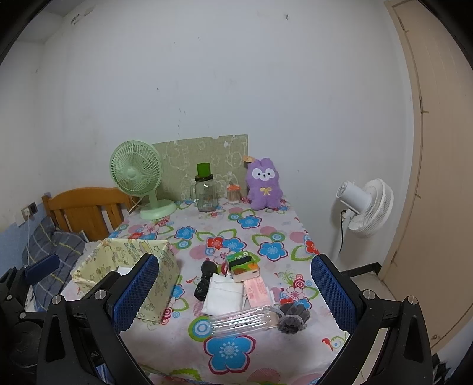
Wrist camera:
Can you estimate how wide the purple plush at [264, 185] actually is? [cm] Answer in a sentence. From the image, the width of the purple plush at [264, 185] is estimated at 13.0 cm.
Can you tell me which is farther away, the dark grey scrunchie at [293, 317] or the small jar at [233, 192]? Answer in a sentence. When the dark grey scrunchie at [293, 317] and the small jar at [233, 192] are compared by camera distance, the farther is the small jar.
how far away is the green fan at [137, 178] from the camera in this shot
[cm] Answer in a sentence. From the lens, the green fan at [137, 178] is about 57.4 cm away.
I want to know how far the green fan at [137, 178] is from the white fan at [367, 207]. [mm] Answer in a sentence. The real-world distance between the green fan at [137, 178] and the white fan at [367, 207] is approximately 927 mm.
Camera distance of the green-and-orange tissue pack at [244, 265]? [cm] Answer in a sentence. The camera is separated from the green-and-orange tissue pack at [244, 265] by 35.7 cm.
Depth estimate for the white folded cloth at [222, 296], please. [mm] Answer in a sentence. The depth of the white folded cloth at [222, 296] is 303 mm.
